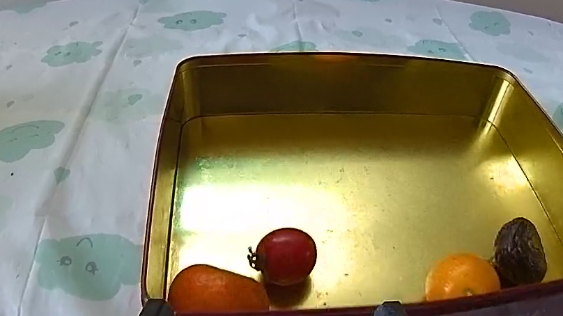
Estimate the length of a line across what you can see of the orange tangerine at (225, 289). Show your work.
Real size ~ 3.8 cm
Endpoints: (169, 289), (264, 289)
Size in the image = 264 - 169 = 95 px
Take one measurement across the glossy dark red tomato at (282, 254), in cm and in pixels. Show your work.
Real size ~ 2.8 cm
Endpoints: (264, 236), (306, 278)
Size in the image = sqrt((306 - 264)**2 + (278 - 236)**2) = 59 px
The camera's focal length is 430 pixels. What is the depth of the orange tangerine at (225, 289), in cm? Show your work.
Distance from the camera = focal length * real size / size in the image = 430 * 3.8 / 95 = 17.2 cm
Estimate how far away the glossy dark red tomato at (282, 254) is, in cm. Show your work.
Distance from the camera = focal length * real size / size in the image = 430 * 2.8 / 59 = 20.4 cm
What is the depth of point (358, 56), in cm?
26.8
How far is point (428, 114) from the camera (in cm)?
30.3
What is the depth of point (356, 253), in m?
0.223
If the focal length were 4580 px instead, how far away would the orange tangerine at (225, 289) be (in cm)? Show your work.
Distance from the camera = focal length * real size / size in the image = 4580 * 3.8 / 95 = 183.2 cm
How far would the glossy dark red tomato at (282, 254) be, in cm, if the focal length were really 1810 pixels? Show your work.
Distance from the camera = focal length * real size / size in the image = 1810 * 2.8 / 59 = 85.9 cm
